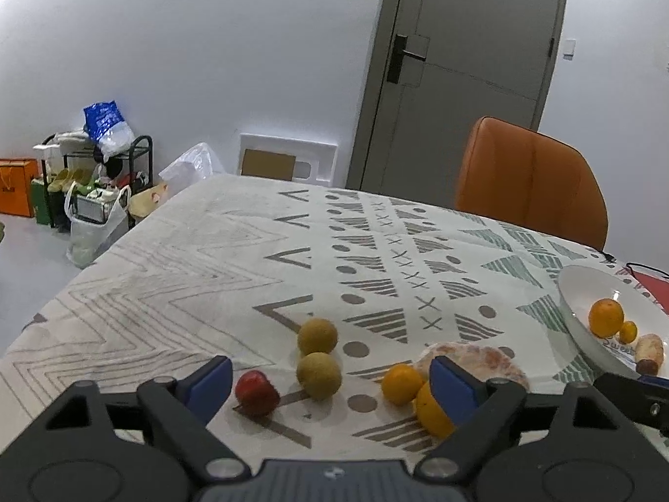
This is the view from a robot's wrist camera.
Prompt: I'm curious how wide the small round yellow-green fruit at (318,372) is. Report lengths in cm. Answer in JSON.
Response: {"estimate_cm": 2.4}

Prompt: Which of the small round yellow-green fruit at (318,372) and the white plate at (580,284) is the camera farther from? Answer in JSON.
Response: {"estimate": "white plate"}

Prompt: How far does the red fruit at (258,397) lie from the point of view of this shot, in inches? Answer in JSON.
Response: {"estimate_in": 7.1}

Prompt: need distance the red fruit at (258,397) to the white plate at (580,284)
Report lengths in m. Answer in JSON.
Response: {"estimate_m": 0.359}

